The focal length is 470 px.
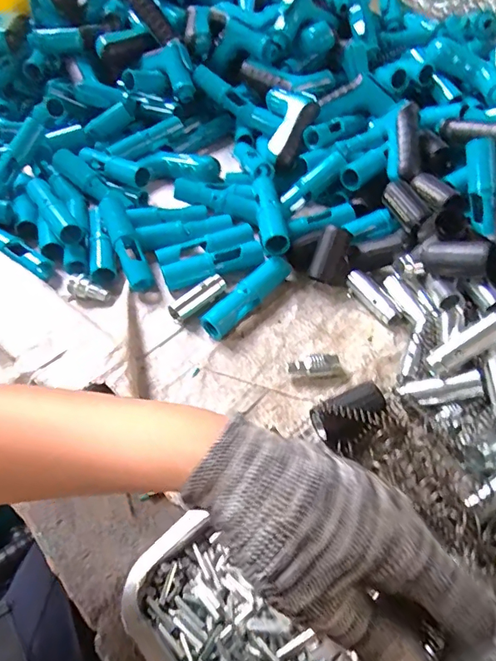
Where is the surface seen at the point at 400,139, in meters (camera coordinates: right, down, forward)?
(0.188, -0.235, 0.574)

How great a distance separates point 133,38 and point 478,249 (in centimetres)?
62.8

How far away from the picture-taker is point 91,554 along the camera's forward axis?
367 mm

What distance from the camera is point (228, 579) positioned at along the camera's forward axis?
33.6 cm

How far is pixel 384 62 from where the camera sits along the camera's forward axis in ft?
2.333

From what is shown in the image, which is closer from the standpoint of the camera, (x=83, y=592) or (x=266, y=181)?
(x=83, y=592)

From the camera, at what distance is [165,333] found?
508 millimetres

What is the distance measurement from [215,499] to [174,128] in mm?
632

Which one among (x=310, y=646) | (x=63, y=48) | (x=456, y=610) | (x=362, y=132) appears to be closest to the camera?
(x=456, y=610)

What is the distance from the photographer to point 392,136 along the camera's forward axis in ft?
1.953

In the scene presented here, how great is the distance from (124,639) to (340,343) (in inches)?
12.52

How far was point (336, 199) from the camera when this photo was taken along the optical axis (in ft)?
1.998

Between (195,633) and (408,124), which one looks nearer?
(195,633)

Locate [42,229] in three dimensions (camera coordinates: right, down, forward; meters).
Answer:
(-0.258, -0.127, 0.587)

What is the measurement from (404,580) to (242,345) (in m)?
0.324

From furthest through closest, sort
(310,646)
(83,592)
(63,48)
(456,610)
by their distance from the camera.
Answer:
(63,48) → (83,592) → (310,646) → (456,610)

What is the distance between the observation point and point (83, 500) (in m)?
0.395

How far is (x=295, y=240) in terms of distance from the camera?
539 millimetres

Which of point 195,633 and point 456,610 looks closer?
point 456,610

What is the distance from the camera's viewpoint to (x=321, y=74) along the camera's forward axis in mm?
699

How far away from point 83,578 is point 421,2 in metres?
1.208

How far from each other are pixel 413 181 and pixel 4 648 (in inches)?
25.42

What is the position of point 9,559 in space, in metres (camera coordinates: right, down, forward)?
(-0.279, 0.268, 0.544)
